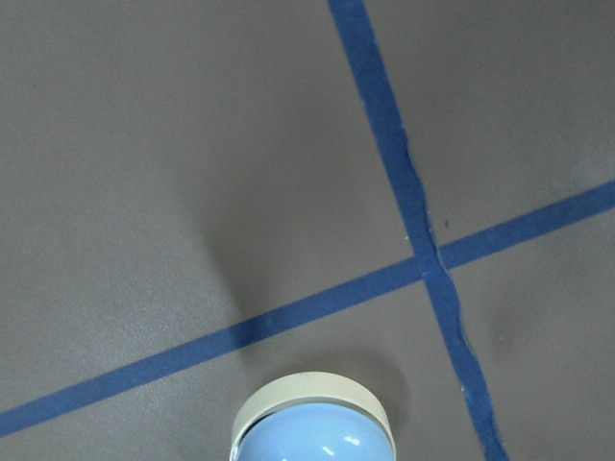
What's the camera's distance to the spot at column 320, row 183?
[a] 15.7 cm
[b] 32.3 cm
[a] 15.7 cm

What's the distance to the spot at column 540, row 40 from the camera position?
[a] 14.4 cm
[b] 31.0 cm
[a] 14.4 cm

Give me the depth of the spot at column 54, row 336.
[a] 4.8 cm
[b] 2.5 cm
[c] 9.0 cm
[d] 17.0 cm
[d] 17.0 cm

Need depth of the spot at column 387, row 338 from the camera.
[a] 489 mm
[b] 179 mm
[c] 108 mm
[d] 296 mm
[b] 179 mm

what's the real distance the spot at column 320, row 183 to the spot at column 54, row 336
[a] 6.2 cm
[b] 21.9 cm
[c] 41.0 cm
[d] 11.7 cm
[d] 11.7 cm

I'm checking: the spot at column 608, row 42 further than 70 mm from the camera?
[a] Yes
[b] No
[a] Yes

